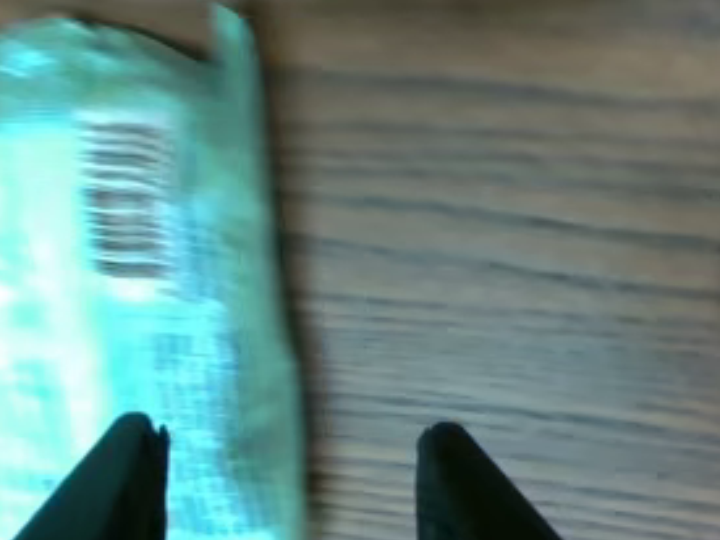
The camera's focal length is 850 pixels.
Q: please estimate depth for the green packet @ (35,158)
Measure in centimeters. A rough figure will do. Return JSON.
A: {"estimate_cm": 12}
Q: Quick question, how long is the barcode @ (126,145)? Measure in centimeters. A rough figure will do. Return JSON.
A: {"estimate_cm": 2}
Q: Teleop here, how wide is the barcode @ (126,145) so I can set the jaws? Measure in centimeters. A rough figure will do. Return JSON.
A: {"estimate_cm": 1}
